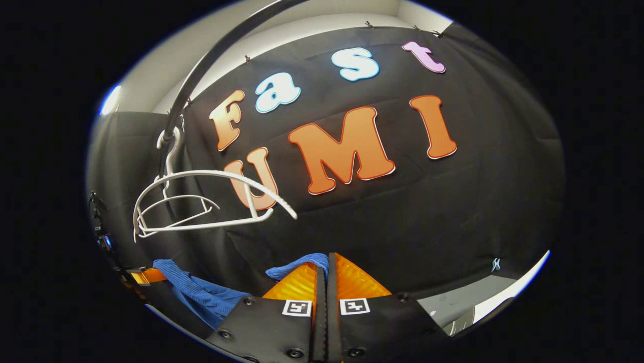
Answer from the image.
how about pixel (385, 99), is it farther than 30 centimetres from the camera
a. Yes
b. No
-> a.
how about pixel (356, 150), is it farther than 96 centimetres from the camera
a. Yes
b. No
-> b.
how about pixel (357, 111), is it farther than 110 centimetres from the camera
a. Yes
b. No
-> b.
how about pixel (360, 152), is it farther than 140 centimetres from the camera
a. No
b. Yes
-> a.
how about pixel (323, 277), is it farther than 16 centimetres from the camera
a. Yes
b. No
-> b.
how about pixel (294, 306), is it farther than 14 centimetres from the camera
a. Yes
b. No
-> b.
